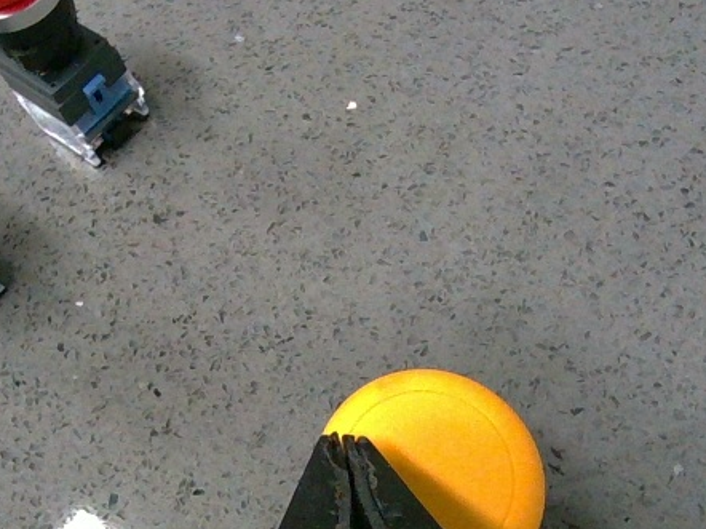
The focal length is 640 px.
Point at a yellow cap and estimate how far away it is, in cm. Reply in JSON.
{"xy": [448, 433], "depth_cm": 10.9}
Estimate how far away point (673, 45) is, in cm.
22.0
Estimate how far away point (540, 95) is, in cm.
22.0
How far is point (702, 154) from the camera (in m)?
0.204
